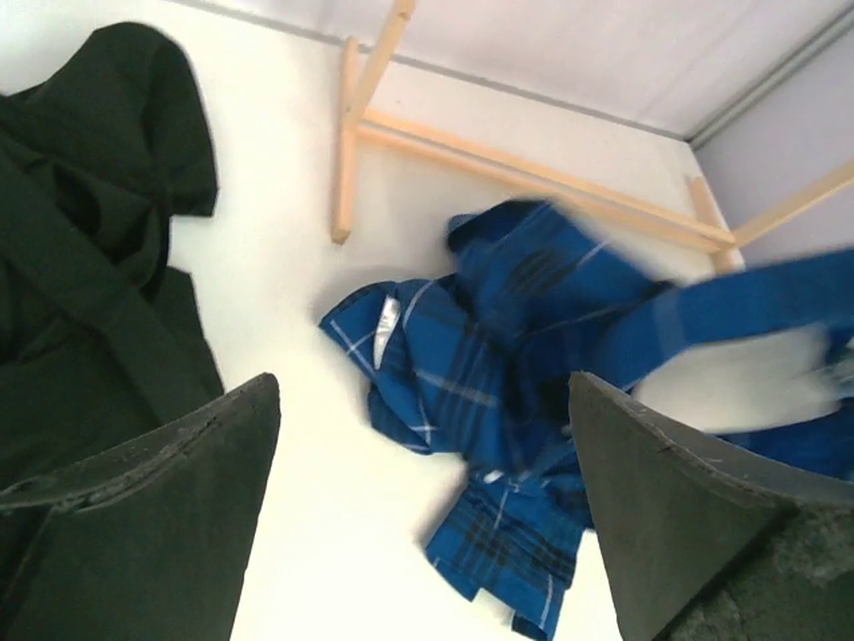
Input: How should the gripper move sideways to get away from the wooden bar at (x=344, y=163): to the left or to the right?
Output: Right
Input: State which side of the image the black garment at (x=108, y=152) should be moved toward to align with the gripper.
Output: Right
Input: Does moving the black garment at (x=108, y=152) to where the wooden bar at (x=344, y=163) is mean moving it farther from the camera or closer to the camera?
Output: Farther
